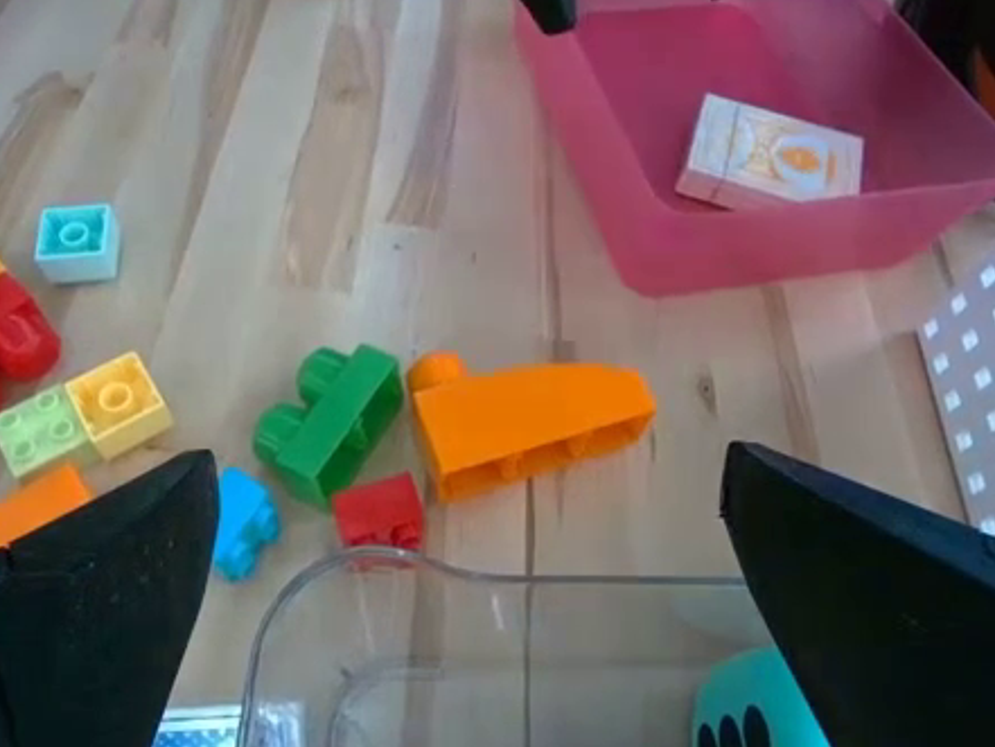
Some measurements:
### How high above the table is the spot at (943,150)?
Its height is 45 mm.

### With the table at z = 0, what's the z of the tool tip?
I'd estimate 189 mm.

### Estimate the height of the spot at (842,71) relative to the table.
Its height is 25 mm.

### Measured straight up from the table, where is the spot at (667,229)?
It's 50 mm up.

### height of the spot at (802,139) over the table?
It's 24 mm up.

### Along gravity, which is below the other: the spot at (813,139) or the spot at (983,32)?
It's the spot at (813,139).

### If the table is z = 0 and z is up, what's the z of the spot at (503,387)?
It's 29 mm up.

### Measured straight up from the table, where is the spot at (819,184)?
It's 22 mm up.

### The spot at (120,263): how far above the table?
It's 0 mm up.

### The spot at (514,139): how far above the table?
It's 0 mm up.

